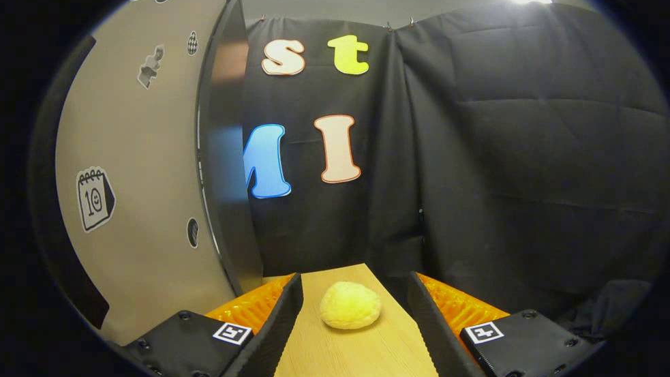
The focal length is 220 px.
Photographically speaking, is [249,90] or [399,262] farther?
[399,262]

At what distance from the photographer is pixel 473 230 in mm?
697

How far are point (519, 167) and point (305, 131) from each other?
0.803 metres

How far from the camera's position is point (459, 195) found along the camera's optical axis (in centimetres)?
73.8

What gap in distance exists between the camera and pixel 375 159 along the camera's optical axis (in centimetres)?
88.4

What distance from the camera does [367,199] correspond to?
0.917m

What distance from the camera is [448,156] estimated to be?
0.757m

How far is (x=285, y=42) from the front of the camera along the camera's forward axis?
75.4 centimetres

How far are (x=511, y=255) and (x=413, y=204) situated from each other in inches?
19.00

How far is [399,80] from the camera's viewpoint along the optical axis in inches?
33.53

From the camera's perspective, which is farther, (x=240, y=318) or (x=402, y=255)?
(x=402, y=255)

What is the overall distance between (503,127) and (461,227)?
46.2 centimetres

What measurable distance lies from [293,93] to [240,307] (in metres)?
0.869

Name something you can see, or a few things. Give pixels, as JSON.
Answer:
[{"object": "door", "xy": [225, 142]}]

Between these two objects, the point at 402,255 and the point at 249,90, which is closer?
the point at 249,90

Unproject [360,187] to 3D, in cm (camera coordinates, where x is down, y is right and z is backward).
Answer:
(-0.6, 10.7, -89.7)

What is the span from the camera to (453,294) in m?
0.097

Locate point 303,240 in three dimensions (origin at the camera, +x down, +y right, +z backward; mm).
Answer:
(235, -128, -847)
